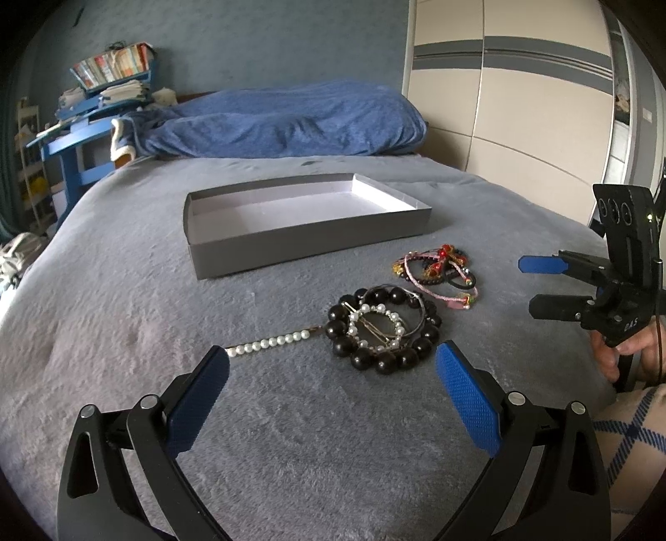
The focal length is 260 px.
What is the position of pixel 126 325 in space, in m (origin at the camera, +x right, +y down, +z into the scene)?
(-0.166, 0.041, 0.154)

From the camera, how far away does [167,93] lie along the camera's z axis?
1041mm

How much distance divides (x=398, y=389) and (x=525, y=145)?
59.05 inches

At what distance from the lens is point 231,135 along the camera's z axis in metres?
0.850

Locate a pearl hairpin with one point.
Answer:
(271, 343)

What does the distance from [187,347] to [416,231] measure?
0.289 meters

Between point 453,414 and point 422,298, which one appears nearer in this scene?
point 453,414

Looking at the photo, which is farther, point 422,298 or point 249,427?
point 422,298

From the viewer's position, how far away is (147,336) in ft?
0.495

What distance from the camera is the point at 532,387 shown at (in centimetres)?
13.0

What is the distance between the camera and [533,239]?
0.376 metres

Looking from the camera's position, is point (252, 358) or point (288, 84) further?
point (288, 84)

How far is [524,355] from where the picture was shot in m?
0.156

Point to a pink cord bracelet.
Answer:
(446, 298)

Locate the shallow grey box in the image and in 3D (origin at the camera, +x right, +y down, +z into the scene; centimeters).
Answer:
(308, 239), at (-2.3, -3.3, 24.2)

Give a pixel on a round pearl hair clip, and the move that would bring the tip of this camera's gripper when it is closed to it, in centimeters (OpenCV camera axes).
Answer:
[377, 325], offset (3.3, 0.2, 5.3)

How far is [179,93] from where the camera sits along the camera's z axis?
1153mm

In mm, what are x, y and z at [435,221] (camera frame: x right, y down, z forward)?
(163, -85, 380)

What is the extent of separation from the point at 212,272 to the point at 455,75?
1.951 meters

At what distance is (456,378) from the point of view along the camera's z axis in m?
0.087

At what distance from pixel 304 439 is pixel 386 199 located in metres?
0.359
